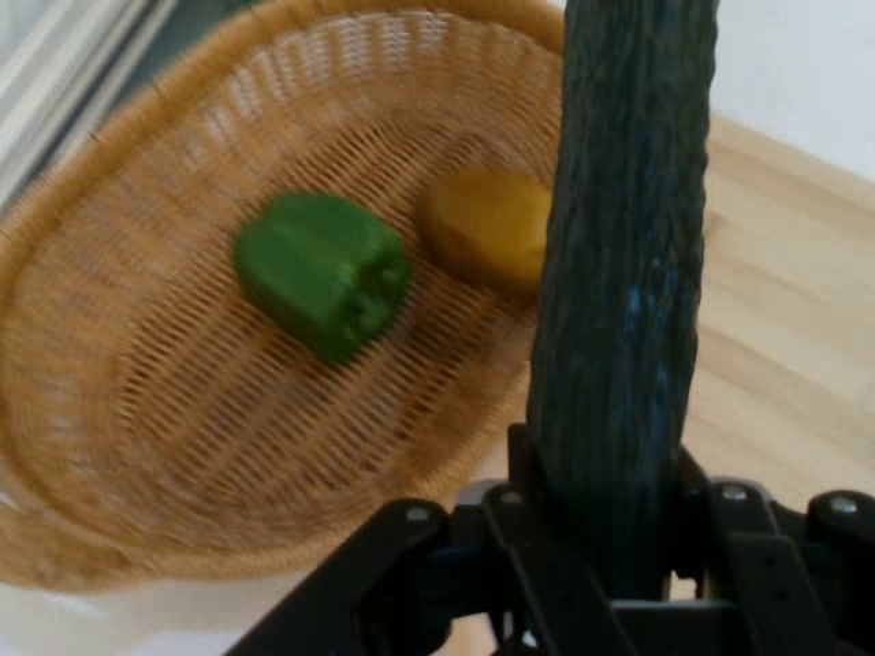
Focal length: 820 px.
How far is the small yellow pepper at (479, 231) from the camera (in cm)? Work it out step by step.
Real size ≈ 5.8 cm
Edges: (472, 285), (489, 170)
Size in pixels = sqrt((489 - 472)^2 + (285 - 170)^2) = 116 px
Distance = focal length * real size / size in pixels = 820 * 5.8 / 116 = 41.0 cm
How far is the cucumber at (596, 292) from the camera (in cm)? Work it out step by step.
Real size ≈ 2.8 cm
Edges: (541, 287), (699, 302)
Size in pixels = sqrt((699 - 541)^2 + (302 - 287)^2) = 159 px
Distance = focal length * real size / size in pixels = 820 * 2.8 / 159 = 14.4 cm
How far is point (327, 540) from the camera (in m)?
0.310
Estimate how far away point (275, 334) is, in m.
0.432
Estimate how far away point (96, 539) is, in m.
0.328
